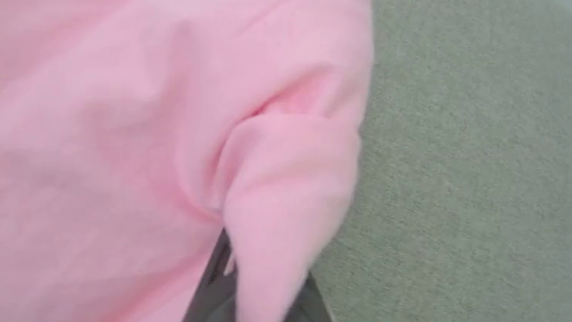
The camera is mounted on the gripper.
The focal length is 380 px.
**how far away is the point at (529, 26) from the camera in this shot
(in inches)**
11

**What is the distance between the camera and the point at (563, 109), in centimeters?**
26

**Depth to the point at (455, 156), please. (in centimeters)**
21

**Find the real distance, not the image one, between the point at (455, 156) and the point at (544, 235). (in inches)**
3

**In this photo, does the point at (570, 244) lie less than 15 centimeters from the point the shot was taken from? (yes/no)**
no

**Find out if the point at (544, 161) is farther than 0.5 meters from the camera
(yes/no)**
no

